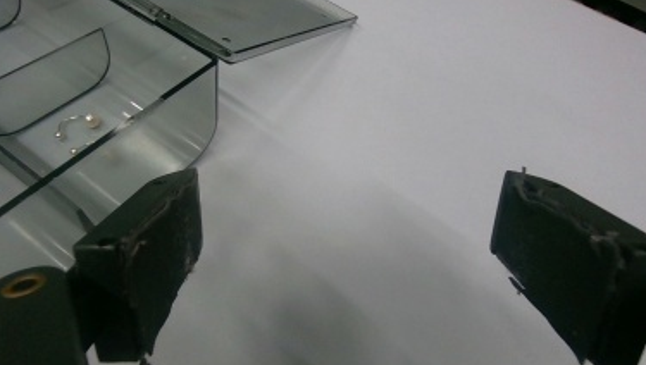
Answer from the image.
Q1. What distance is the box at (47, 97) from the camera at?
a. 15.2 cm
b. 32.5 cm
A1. a.

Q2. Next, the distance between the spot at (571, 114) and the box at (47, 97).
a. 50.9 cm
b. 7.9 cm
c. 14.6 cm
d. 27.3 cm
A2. d.

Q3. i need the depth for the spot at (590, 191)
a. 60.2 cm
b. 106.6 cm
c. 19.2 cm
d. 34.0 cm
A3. c.

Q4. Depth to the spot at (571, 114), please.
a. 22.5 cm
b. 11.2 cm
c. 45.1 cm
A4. a.

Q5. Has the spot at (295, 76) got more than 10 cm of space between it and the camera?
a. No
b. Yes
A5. b.

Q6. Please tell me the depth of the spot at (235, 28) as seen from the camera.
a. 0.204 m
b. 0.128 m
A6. a.

